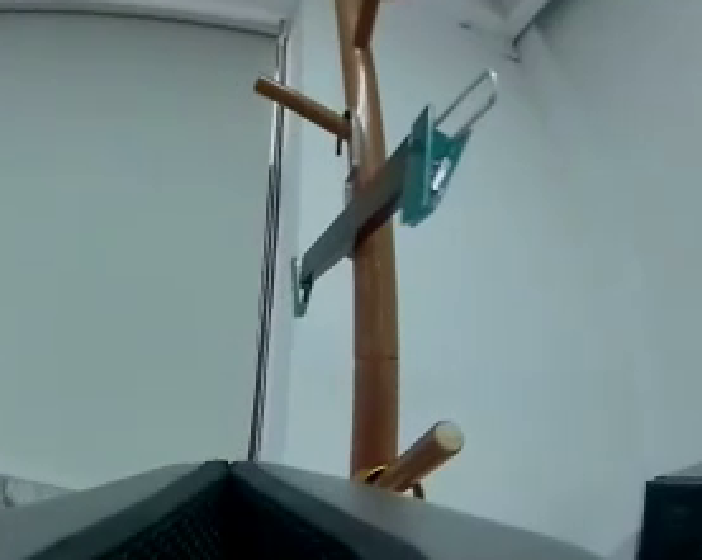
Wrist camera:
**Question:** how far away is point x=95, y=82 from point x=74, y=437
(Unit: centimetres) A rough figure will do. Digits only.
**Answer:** 113

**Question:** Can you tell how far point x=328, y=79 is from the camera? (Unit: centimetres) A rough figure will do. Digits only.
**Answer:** 110

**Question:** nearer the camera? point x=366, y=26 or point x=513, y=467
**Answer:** point x=366, y=26

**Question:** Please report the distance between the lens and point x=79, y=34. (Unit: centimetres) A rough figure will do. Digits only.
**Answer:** 103

